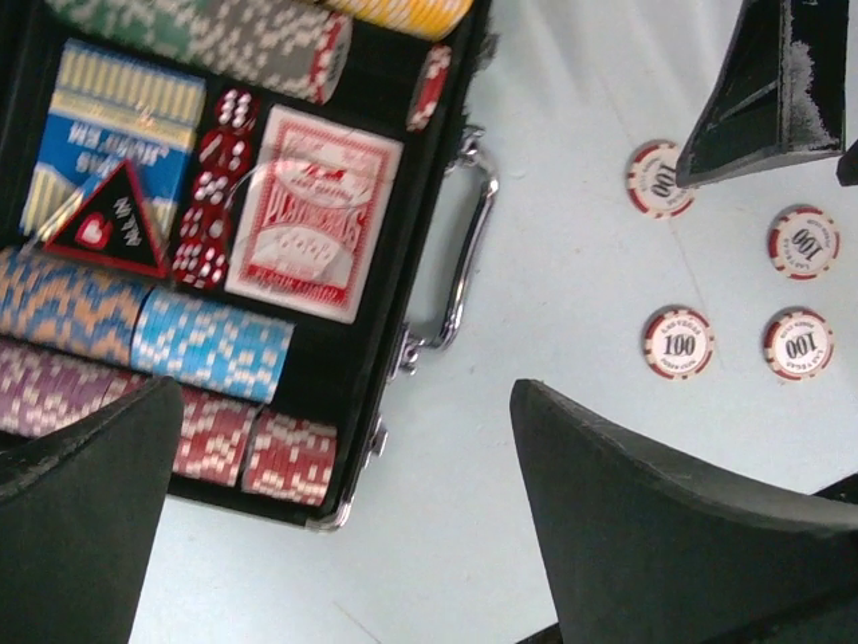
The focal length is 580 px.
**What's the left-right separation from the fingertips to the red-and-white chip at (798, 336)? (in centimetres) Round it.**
26 centimetres to the right

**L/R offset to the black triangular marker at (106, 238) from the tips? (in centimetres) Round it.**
11 centimetres to the left

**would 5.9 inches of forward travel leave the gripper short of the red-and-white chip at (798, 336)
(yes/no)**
no

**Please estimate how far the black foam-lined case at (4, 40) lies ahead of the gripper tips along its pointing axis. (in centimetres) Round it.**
17 centimetres

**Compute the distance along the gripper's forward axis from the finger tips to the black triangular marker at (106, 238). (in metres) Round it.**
0.12 metres

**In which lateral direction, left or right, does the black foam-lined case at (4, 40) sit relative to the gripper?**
left

